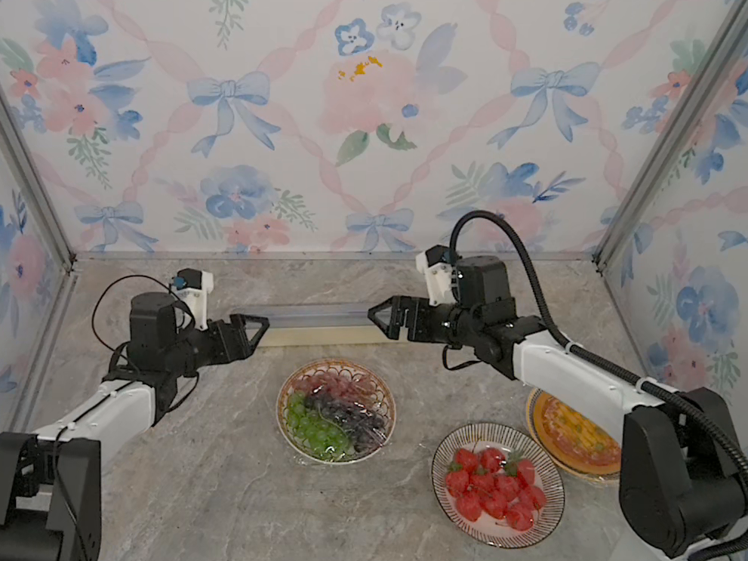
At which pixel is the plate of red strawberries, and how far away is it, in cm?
(498, 485), 87.1 cm
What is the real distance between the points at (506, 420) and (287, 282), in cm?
51.0
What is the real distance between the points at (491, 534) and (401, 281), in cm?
54.1
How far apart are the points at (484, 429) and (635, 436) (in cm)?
45.1
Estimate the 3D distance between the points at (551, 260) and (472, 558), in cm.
68.6
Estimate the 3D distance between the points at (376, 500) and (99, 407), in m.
0.496
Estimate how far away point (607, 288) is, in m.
1.248
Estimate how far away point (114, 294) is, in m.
1.169
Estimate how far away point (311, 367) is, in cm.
101.4
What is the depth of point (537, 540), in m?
0.823
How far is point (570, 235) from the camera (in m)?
1.245
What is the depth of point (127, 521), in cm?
87.6
